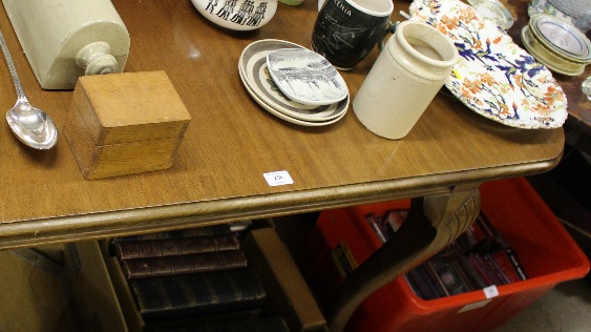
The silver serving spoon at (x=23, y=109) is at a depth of 1.170 metres.
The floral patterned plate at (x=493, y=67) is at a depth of 1.475 metres.
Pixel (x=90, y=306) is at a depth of 1.676 metres.
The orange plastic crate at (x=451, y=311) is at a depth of 1.859 metres.
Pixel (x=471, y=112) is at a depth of 1.426 metres.
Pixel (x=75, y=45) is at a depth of 1.188 metres.
